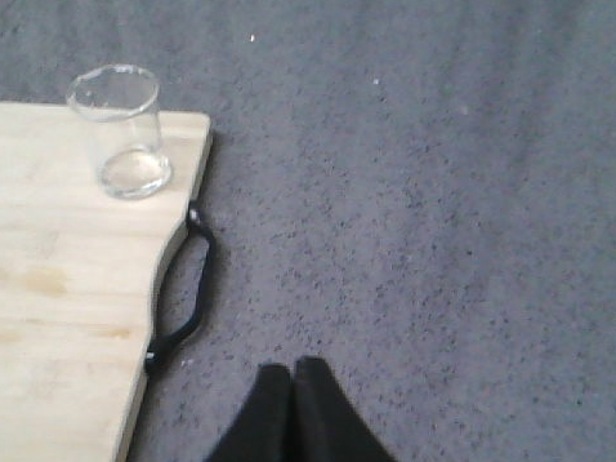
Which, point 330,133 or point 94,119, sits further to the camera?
point 330,133

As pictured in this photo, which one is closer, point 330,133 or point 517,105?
point 330,133

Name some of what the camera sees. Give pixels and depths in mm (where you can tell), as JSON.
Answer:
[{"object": "beaker", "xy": [120, 133]}, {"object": "black handle", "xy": [206, 280], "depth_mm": 337}]

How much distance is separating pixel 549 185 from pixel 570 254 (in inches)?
2.46

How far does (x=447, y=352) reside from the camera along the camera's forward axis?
0.322 m

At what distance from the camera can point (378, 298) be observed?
0.345 m

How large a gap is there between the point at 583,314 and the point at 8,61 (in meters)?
0.456

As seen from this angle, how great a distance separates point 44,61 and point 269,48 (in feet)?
0.596

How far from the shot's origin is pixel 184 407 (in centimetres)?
29.5

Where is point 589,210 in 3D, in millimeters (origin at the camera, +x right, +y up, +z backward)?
(177, 12, -401)

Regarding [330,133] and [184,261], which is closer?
[184,261]

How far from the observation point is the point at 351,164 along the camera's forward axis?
1.401 feet

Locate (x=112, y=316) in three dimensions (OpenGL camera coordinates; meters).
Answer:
(-0.096, -0.042, -0.310)

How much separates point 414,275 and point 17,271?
0.214m

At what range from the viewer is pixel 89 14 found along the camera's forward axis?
1.836 ft

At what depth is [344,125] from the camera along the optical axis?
0.458 m

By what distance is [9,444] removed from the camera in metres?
0.262

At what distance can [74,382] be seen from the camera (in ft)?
0.928
